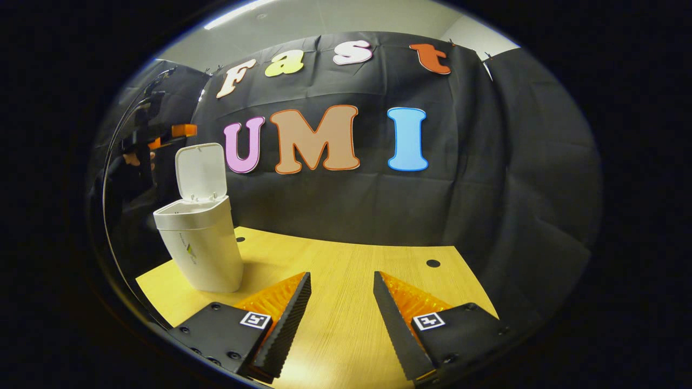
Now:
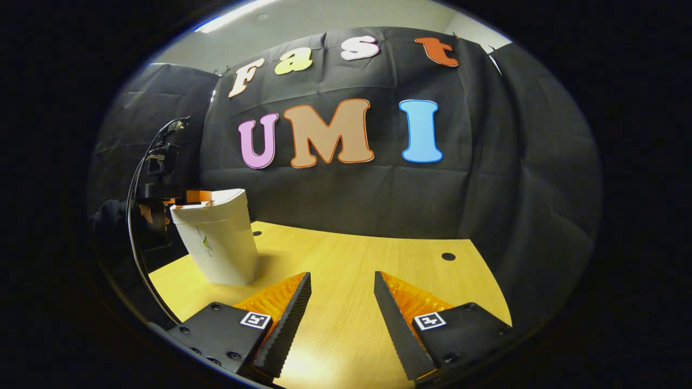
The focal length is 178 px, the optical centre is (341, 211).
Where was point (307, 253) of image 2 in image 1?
[292, 260]
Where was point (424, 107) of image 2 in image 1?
[412, 115]
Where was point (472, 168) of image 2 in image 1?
[457, 176]
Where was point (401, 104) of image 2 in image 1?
[389, 111]
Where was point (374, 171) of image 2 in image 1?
[360, 179]
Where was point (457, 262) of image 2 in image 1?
[442, 269]
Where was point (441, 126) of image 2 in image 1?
[428, 135]
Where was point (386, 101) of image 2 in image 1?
[374, 108]
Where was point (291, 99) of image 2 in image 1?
[279, 102]
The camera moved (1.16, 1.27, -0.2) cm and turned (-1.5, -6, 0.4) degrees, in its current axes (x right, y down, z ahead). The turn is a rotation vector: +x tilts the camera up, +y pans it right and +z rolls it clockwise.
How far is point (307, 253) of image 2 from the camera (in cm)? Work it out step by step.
In image 1: (292, 260)
Lens distortion: too large to triangulate
Depth: about 60.7 cm
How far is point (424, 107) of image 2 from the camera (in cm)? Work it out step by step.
In image 1: (412, 115)
Lens distortion: too large to triangulate
Depth: about 46.8 cm
